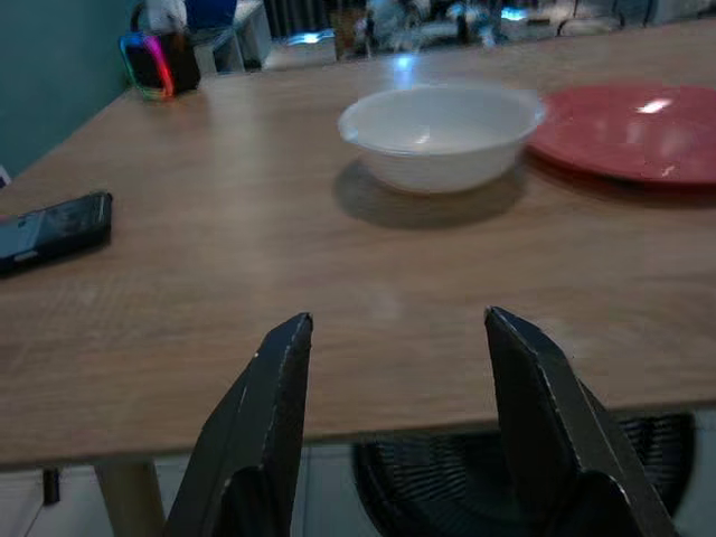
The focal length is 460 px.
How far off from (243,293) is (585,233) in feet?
0.697

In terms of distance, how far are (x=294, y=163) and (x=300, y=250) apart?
140 millimetres

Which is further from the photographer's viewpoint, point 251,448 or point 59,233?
point 59,233

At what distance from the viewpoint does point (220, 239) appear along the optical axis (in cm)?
32.4

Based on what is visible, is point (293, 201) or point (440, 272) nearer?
point (440, 272)

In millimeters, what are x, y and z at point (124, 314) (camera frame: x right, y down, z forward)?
(-140, 26, 268)

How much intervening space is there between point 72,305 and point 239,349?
124 mm

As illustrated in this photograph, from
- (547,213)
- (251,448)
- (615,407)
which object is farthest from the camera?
(547,213)

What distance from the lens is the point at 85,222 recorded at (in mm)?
340

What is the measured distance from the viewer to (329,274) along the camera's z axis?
279 mm

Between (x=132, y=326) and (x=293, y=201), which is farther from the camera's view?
(x=293, y=201)

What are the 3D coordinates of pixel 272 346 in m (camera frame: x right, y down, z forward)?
(-0.018, 0.015, 0.090)

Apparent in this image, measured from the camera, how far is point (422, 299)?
253 mm

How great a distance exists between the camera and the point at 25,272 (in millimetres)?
317

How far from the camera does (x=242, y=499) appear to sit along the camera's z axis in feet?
0.214

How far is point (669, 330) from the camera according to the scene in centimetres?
21.8

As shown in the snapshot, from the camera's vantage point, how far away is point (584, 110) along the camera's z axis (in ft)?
1.403

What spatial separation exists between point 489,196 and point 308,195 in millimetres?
138

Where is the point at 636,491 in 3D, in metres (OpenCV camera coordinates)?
(0.036, 0.029, 0.061)

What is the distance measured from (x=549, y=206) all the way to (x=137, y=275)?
27.9cm

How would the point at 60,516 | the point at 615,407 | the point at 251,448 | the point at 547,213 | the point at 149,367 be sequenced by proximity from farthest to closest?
the point at 60,516 > the point at 547,213 > the point at 149,367 > the point at 615,407 > the point at 251,448

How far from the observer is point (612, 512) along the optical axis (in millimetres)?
62
